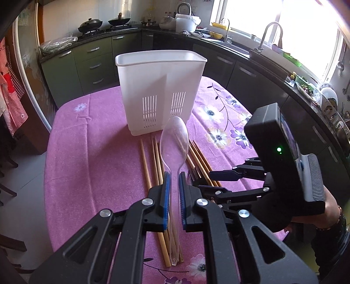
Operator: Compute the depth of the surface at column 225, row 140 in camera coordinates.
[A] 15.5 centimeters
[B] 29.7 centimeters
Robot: [B] 29.7 centimeters
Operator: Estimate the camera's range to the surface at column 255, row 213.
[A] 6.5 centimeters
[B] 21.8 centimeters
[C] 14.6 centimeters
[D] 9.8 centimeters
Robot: [D] 9.8 centimeters
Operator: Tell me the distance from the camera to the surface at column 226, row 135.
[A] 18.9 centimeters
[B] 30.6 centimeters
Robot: [B] 30.6 centimeters
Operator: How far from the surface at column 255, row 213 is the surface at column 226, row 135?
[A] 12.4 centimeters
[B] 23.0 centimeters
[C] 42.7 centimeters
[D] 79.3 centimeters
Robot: [B] 23.0 centimeters
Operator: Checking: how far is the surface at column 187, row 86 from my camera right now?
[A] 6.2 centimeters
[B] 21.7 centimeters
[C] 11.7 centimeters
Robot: [B] 21.7 centimeters
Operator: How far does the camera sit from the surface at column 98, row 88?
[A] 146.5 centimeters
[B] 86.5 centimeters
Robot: [A] 146.5 centimeters
